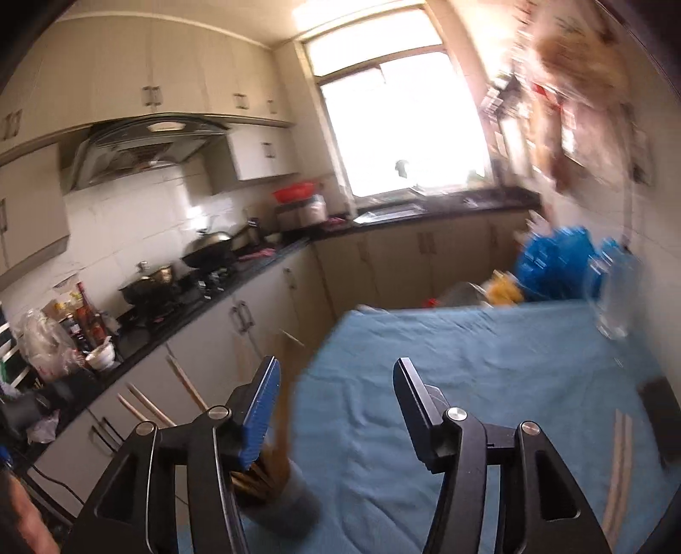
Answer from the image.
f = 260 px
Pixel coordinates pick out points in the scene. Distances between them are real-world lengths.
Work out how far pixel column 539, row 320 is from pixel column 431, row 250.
1.05 m

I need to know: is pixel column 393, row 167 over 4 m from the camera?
no

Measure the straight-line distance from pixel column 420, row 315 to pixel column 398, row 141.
1.72 m

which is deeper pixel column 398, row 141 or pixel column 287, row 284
pixel column 398, row 141

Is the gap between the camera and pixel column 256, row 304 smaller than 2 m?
yes

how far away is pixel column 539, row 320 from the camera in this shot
0.41 m

